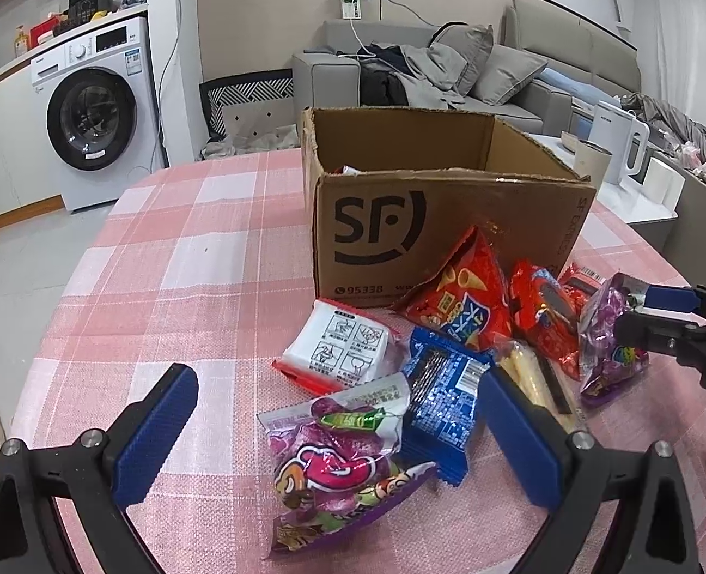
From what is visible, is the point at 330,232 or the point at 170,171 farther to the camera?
the point at 170,171

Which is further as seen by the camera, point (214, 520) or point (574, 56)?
point (574, 56)

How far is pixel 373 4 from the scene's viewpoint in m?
1.754

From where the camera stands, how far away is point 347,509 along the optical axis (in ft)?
0.390

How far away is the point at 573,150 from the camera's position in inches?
43.39

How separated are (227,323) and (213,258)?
0.100m

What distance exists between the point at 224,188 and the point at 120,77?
157.0cm

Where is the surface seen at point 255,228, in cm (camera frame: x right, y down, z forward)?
(-11.4, -6.8, 37.5)

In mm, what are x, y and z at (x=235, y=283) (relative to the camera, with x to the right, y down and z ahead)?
(-112, -3, 303)

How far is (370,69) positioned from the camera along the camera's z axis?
1.362m

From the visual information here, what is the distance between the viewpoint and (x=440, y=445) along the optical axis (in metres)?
0.169

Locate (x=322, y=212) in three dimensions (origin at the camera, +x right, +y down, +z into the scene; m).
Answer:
(-0.020, -0.049, 0.217)

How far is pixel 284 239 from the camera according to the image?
14.16 inches

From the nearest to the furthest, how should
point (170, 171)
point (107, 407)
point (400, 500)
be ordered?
point (400, 500), point (107, 407), point (170, 171)

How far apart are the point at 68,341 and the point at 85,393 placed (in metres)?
0.071

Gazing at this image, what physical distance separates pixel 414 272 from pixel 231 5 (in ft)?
8.212

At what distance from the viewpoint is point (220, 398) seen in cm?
21.1

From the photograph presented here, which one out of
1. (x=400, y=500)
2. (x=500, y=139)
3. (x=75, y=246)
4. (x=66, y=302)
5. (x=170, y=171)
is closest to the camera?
(x=400, y=500)

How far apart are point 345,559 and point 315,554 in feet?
0.053

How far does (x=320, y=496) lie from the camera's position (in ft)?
0.391

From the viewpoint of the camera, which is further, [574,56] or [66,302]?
[574,56]

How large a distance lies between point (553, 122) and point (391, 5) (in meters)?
1.415

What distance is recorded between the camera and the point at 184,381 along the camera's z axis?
0.094 meters
